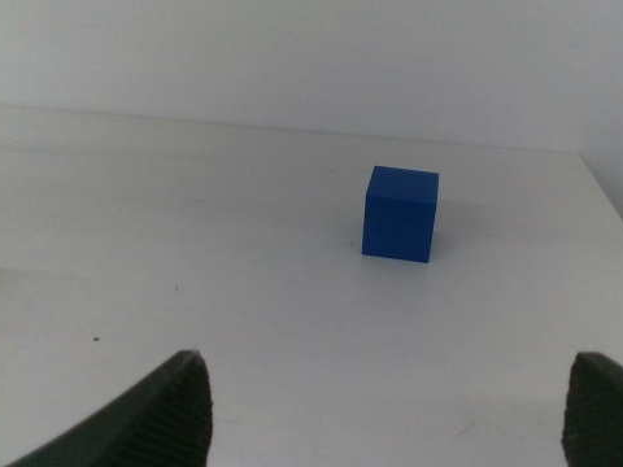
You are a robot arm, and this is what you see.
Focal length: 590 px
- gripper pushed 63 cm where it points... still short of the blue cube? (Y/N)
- N
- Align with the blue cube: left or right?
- Right
